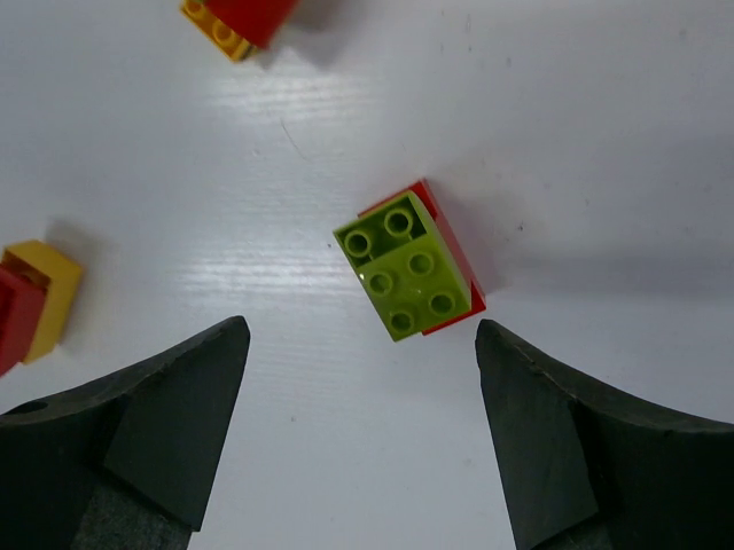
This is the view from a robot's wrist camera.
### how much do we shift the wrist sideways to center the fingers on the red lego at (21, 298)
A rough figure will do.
Estimate: 17 centimetres to the left.

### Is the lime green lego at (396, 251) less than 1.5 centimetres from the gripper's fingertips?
no

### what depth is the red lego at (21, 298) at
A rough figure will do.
Maybe 22 centimetres.

